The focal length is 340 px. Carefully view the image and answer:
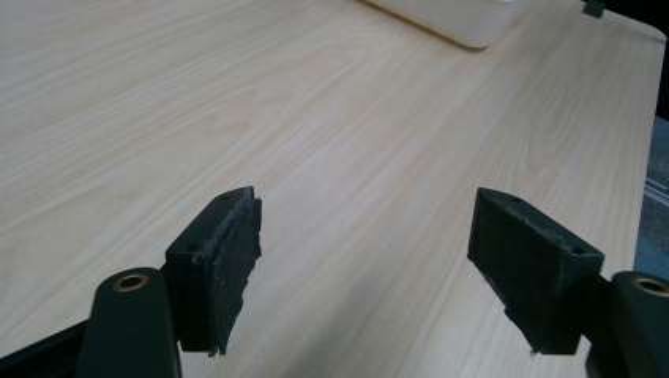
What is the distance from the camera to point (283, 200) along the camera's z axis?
193mm

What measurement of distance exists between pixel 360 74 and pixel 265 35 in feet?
0.298

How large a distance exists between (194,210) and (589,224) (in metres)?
0.234

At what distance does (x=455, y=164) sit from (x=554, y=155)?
81 millimetres

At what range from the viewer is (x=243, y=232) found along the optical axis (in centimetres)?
8.9

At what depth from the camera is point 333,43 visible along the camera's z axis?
299 mm

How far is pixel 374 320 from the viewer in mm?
159

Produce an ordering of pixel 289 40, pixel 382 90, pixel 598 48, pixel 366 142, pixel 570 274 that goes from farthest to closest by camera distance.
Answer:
pixel 598 48, pixel 289 40, pixel 382 90, pixel 366 142, pixel 570 274

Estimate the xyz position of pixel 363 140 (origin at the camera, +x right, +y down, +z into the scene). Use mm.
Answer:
(19, -32, 229)

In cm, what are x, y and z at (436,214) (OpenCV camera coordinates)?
(5.9, 1.5, 20.0)

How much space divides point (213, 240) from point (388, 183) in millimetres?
150

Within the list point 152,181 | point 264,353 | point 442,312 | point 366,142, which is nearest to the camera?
point 264,353

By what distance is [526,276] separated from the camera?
0.257 ft

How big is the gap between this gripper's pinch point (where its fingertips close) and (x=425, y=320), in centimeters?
8.0

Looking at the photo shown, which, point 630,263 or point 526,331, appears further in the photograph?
point 630,263

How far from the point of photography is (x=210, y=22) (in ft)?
0.963

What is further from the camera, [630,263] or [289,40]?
[289,40]

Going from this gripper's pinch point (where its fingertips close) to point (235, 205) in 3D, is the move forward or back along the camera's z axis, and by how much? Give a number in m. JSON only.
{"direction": "back", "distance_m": 0.026}

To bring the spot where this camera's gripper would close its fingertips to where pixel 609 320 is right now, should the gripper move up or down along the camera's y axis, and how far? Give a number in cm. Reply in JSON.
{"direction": "down", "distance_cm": 1.7}

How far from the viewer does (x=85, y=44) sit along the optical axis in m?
0.255

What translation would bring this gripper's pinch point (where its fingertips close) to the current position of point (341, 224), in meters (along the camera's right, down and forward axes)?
(-0.006, 0.012, 0.074)

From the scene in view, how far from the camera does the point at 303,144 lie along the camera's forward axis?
221mm

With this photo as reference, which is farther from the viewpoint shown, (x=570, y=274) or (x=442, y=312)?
(x=442, y=312)

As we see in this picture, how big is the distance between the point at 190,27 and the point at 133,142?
0.135 meters

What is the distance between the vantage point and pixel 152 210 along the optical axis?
0.587 ft

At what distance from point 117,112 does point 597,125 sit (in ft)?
1.165

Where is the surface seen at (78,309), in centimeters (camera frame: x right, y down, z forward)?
(-11.0, 5.2, 14.6)
